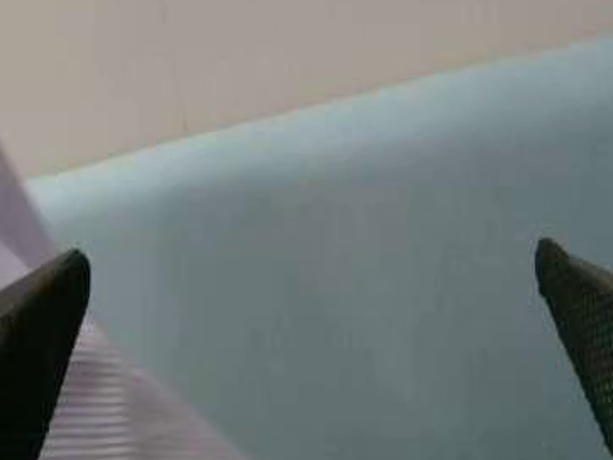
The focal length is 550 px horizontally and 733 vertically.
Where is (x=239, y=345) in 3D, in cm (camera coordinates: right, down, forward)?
(-7.8, 10.0, 62.2)

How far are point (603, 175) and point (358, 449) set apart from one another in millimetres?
320

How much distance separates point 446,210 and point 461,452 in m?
0.198

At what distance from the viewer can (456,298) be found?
0.565 m

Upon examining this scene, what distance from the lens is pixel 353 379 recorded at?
1.984 feet

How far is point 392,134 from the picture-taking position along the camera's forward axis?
0.564 metres

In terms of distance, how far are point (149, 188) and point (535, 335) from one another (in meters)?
0.435

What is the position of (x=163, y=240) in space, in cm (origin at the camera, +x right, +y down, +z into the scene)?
(-16.8, 0.9, 63.2)

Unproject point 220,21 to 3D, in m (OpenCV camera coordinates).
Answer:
(-0.097, -0.174, 0.615)

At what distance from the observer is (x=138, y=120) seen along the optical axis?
0.673 meters

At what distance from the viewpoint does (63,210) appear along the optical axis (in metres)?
0.675

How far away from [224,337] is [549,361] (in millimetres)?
342

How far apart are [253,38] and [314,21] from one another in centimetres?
7.1

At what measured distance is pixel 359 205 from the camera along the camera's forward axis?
57.7 cm

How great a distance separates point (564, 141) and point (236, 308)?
354mm

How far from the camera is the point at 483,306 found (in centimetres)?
56.0

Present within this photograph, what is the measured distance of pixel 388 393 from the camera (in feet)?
1.964

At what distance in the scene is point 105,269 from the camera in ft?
2.155
